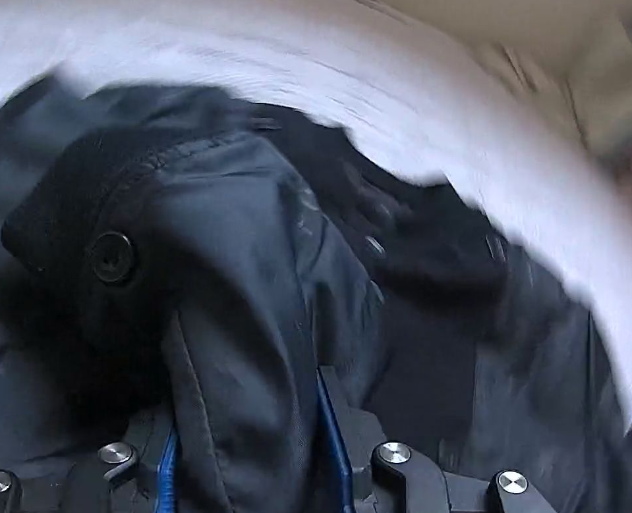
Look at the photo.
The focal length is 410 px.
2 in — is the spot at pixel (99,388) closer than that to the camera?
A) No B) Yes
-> A
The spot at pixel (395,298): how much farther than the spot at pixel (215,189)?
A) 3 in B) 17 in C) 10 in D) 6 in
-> D
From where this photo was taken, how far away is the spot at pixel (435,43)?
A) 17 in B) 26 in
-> B
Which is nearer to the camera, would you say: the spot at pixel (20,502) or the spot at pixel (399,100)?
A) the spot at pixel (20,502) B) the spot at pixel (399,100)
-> A
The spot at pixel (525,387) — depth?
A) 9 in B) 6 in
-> A
